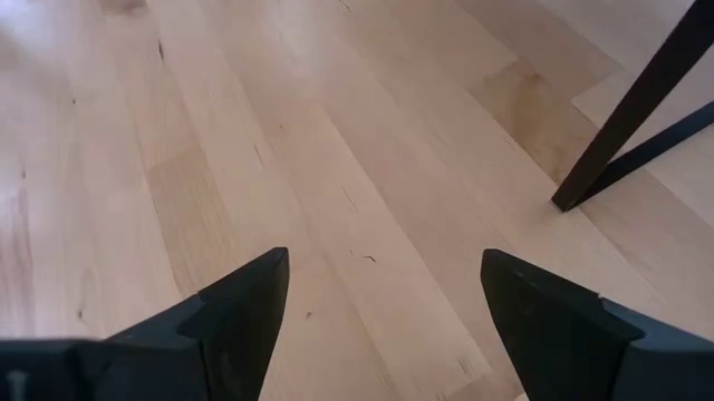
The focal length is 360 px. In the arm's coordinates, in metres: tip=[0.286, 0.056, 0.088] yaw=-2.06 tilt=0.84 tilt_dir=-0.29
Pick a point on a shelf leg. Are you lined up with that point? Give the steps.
Shelf leg: pixel (636, 111)
Going straight down, the gripper lands at: (414, 314)
Error right in the picture ≈ 0.089 m
Error up in the picture ≈ 0.055 m
Picture right, in the arm's axes = (cos(yaw), sin(yaw)) = (cos(-2.06), sin(-2.06)) = (-0.470, -0.883)
Picture up, in the arm's axes = (-sin(yaw), cos(yaw)) = (0.883, -0.470)
Move = error right × picture right + error up × picture up = 0.089 × (-0.470, -0.883) + 0.055 × (0.883, -0.470) = (0.007, -0.104) m
Target = tip + move = (0.286, 0.056) + (0.007, -0.104) = (0.293, -0.048) m
Length of the move = √(0.007² + (-0.104)²) = 0.104 m
Lined up (within 0.02 m)? 0.104 ≥ 0.02, so no
